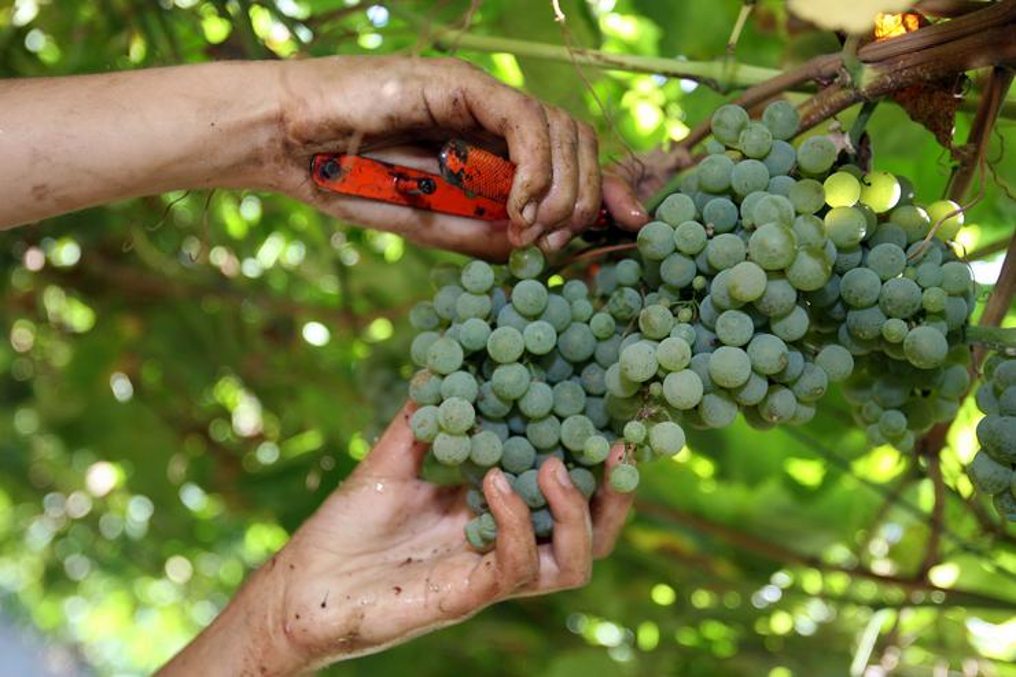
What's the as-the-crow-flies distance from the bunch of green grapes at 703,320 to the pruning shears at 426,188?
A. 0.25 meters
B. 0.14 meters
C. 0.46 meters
B.
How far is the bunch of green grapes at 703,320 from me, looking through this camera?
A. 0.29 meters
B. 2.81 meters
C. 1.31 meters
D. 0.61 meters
D.
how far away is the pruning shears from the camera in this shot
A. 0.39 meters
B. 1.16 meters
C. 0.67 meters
C.
